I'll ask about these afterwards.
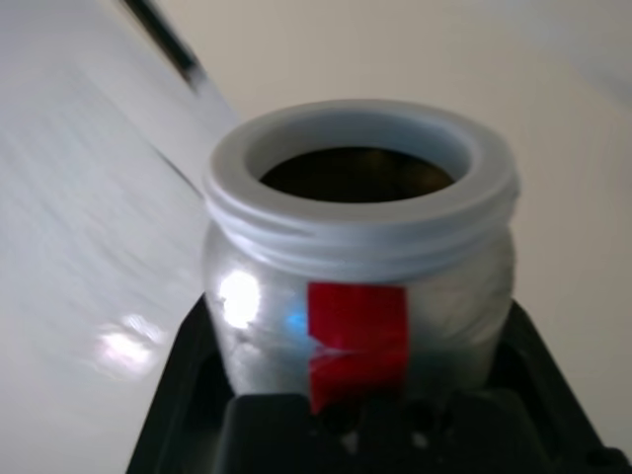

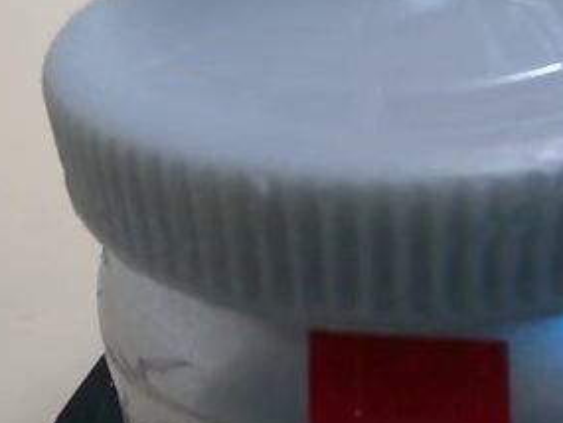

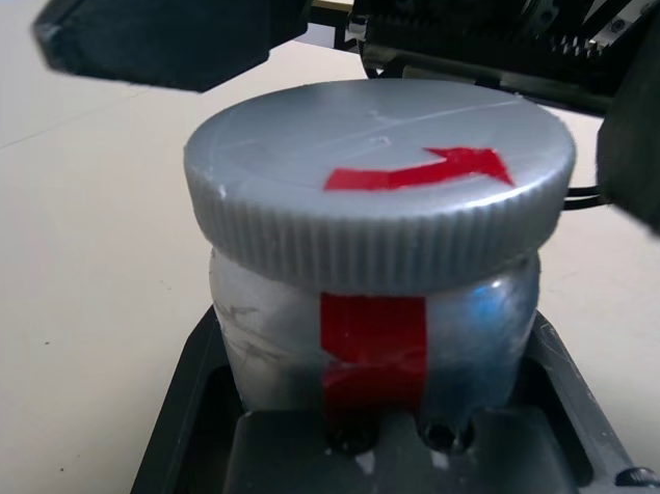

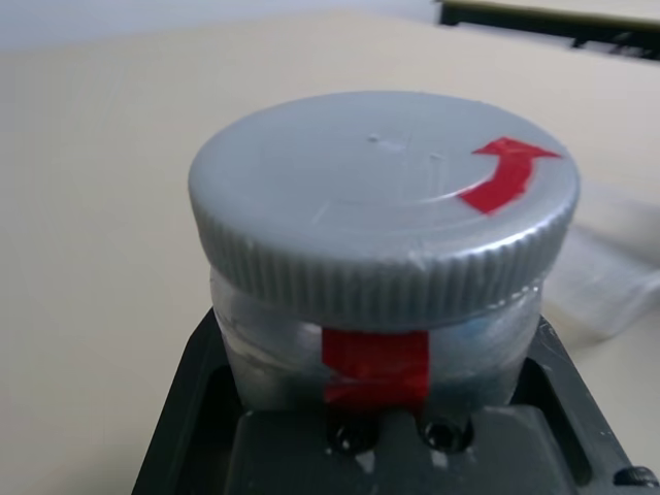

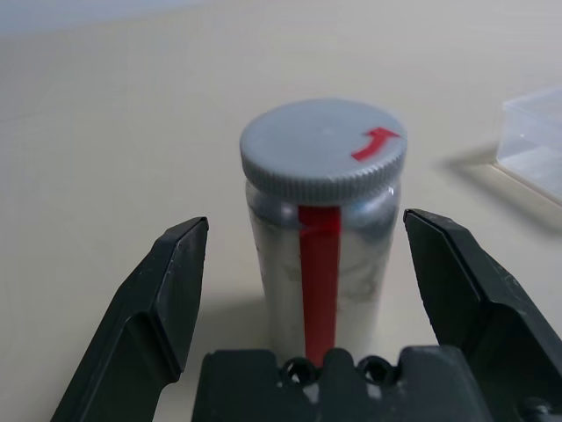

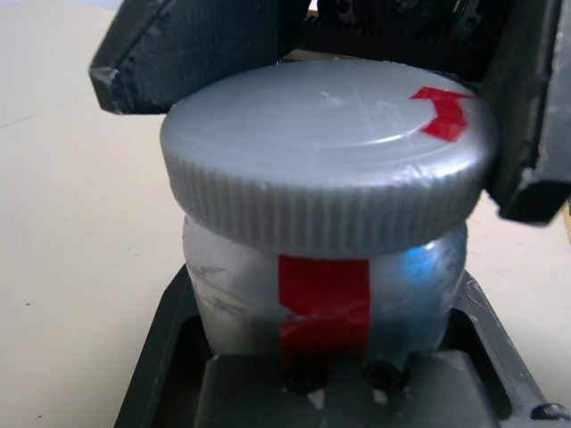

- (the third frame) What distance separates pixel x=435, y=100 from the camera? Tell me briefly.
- Roughly 83 millimetres from the viewpoint.
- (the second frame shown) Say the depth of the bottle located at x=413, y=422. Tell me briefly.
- About 61 millimetres.
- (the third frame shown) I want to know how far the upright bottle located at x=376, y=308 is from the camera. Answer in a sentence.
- The camera is 61 millimetres from the upright bottle located at x=376, y=308.
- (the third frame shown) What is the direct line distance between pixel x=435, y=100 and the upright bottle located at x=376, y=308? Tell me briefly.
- Approximately 47 millimetres.
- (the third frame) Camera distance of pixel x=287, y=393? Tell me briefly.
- 71 millimetres.
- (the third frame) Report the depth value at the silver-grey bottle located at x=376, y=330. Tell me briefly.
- 61 millimetres or so.
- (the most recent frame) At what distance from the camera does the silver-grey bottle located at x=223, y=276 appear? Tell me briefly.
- It's about 67 millimetres away.
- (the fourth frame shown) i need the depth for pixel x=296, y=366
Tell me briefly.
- Estimated at 63 millimetres.
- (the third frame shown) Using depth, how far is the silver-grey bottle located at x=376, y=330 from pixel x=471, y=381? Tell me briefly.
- Best guess: 20 millimetres.
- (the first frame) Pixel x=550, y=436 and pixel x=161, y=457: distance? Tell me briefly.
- Looks like 66 millimetres.
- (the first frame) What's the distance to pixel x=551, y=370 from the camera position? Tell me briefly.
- The depth is 74 millimetres.
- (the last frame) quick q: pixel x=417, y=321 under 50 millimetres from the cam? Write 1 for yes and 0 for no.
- 0
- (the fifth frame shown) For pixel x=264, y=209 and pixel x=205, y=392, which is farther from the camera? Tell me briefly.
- It would be pixel x=264, y=209.
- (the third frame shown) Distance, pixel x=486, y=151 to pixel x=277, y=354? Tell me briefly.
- roughly 46 millimetres
